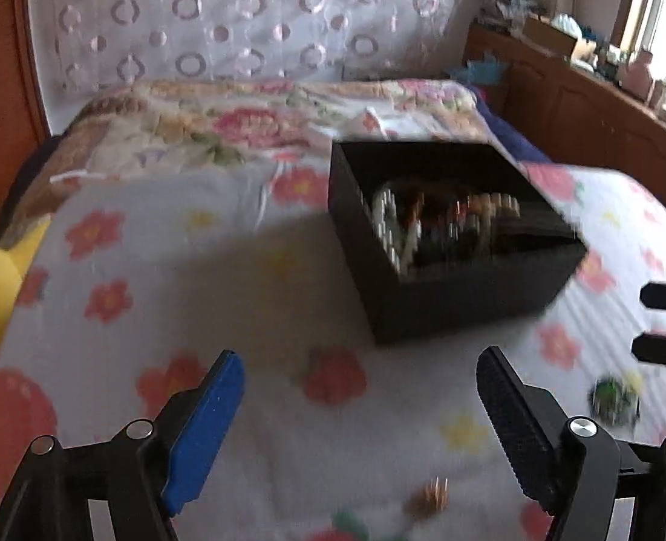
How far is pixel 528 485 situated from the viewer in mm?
66

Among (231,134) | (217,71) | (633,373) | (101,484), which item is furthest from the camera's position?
(217,71)

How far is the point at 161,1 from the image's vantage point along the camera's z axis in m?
1.31

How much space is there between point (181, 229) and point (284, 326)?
0.360 ft

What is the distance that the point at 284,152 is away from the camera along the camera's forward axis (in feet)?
2.77

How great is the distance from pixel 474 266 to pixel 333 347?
0.08 meters

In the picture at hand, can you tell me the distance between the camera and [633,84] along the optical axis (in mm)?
1083

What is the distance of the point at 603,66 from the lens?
1.25 metres

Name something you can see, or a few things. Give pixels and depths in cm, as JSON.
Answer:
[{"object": "bedsheet", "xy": [266, 305], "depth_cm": 20.9}]

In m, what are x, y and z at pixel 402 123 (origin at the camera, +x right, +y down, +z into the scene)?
(0.201, -0.436, 1.028)

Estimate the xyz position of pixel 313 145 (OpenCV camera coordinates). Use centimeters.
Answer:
(-4.9, -29.9, 86.4)

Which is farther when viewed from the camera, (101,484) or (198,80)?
(198,80)

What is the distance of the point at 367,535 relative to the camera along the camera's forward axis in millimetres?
127

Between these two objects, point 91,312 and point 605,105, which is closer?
point 91,312

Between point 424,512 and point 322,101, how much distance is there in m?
1.15

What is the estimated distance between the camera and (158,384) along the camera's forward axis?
6.63 inches

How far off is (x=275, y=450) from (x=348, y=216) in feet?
0.45

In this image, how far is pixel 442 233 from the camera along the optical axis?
0.21 metres
